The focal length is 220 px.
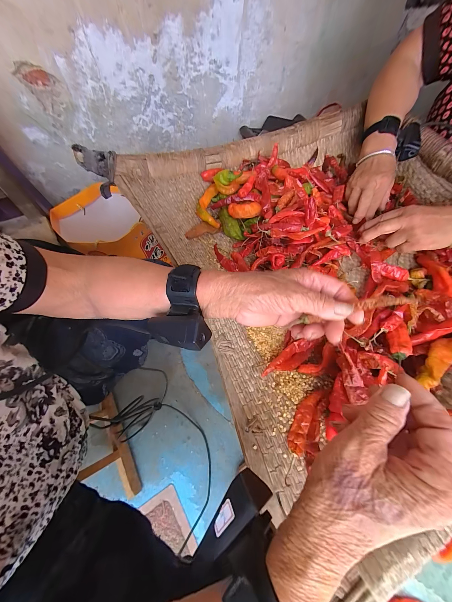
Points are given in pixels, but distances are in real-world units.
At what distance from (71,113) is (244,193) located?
0.55 m

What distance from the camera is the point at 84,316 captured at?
284mm

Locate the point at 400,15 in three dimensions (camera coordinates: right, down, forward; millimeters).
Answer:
(506, -828, 625)

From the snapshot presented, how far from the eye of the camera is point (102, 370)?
1.211 ft

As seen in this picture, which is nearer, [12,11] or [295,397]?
[295,397]

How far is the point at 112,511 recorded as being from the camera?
299 mm

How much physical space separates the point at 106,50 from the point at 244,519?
0.91 metres

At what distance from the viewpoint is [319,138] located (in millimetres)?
459

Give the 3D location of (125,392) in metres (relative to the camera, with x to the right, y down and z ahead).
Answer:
(-0.318, 0.289, 0.680)

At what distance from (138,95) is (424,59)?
65.6 cm

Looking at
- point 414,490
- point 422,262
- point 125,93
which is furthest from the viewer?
point 125,93

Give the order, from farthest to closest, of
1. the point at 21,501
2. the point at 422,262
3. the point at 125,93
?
the point at 125,93 > the point at 422,262 > the point at 21,501

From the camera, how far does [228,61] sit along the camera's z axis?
0.59 m

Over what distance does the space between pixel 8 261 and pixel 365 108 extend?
2.149 feet

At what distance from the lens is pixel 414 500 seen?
0.12 m

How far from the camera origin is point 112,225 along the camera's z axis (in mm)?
681

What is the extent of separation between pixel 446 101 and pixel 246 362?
596mm

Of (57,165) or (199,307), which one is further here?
(57,165)

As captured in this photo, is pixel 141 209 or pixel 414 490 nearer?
pixel 414 490

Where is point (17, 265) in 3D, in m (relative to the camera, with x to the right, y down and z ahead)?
(-0.197, -0.033, 0.204)

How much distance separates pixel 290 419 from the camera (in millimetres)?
282

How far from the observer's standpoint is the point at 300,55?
591 millimetres

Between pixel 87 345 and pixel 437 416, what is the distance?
38.1 centimetres
